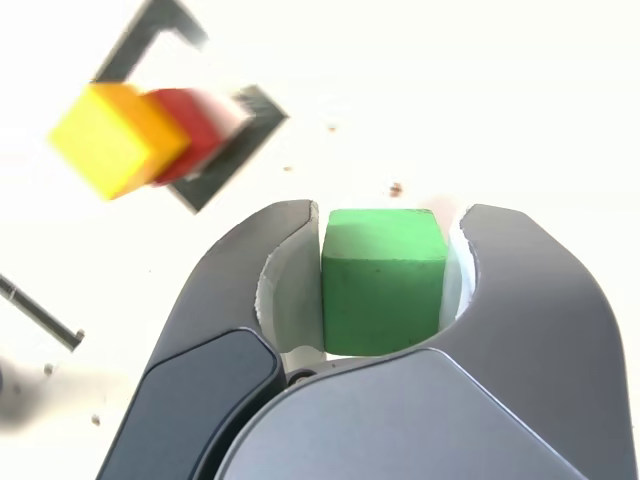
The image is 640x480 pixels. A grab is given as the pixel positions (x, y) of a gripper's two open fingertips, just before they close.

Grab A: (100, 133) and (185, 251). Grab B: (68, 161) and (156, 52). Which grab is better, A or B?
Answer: B

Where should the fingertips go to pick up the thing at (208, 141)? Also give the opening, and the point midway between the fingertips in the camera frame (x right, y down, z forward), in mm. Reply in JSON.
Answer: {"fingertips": [[124, 207], [152, 62]], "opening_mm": 82, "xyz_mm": [-97, -54, 209]}

